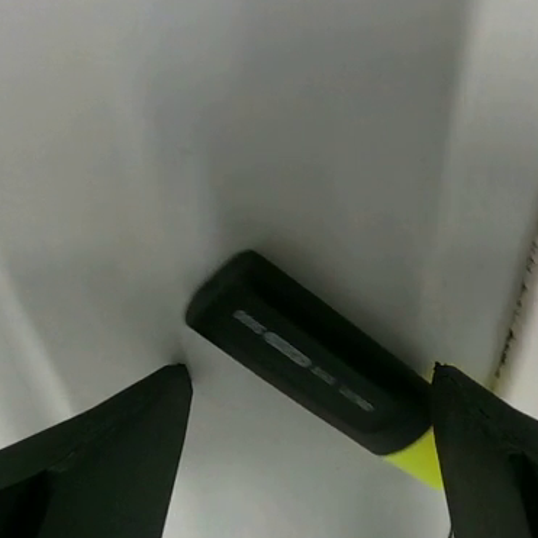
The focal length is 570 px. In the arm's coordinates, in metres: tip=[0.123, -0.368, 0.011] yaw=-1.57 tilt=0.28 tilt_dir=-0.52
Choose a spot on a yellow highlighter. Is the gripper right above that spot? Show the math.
Yellow highlighter: at (253, 311)
Spot straight below the gripper: (304, 375)
Error right in the picture ~ -0.012 m
Error up in the picture ~ 0.025 m
Picture right, in the arm's axes = (cos(yaw), sin(yaw)) = (cos(-1.57), sin(-1.57)) = (0.001, -1.000)
Picture up, in the arm's axes = (-sin(yaw), cos(yaw)) = (1.000, 0.001)
Move = error right * picture right + error up * picture up = -0.012 * (0.001, -1.000) + 0.025 * (1.000, 0.001) = (0.025, 0.012) m
Target = tip + move = (0.123, -0.368) + (0.025, 0.012) = (0.148, -0.356) m
Distance to move = sqrt(0.025**2 + 0.012**2) = 0.028 m
Lined up (within 0.02 m)? 0.028 >= 0.02, so no
